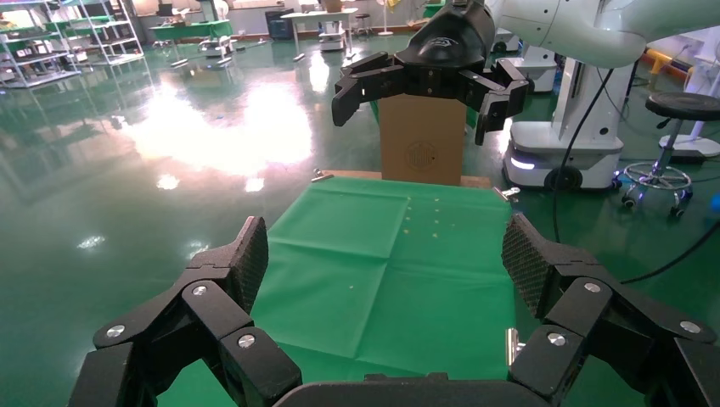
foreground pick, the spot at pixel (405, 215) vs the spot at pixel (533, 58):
The spot at pixel (405, 215).
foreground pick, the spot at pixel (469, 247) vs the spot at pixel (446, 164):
The spot at pixel (469, 247).
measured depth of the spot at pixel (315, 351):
0.68 metres.
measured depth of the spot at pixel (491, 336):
0.71 metres.
